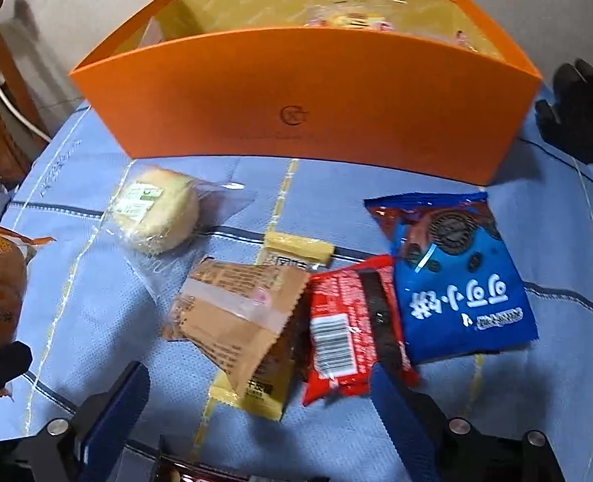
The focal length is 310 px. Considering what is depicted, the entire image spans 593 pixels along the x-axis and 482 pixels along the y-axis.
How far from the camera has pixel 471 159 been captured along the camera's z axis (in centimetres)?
20.2

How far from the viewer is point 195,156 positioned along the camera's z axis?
0.844ft

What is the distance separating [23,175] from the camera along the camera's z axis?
0.548 metres

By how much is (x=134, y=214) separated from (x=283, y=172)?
0.117 meters

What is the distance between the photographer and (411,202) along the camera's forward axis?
18.9 centimetres

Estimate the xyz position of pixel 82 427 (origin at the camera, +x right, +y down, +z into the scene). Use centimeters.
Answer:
(-5.6, 4.9, 5.5)

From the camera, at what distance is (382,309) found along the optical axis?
0.146m

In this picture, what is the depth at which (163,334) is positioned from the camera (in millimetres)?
184

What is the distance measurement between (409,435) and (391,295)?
3.38 inches

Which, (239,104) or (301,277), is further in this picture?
(239,104)

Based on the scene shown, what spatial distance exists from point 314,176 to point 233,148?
72 mm

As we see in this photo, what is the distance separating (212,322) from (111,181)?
0.666 feet

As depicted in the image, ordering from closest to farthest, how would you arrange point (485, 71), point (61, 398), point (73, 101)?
point (485, 71)
point (61, 398)
point (73, 101)

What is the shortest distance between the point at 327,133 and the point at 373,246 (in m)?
0.088

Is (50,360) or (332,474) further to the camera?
(50,360)

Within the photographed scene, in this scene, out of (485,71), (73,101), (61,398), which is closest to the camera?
(485,71)

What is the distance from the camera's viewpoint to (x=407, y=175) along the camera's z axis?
0.232 m

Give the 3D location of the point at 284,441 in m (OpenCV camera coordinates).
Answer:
(-0.004, 0.114, 0.148)

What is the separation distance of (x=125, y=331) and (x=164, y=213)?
9.0cm

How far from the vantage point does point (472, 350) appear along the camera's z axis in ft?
0.481

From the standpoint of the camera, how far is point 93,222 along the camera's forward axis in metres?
0.235

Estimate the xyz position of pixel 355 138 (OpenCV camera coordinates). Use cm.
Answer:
(4.4, -7.5, 21.3)

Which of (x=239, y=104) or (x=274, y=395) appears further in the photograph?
(x=239, y=104)
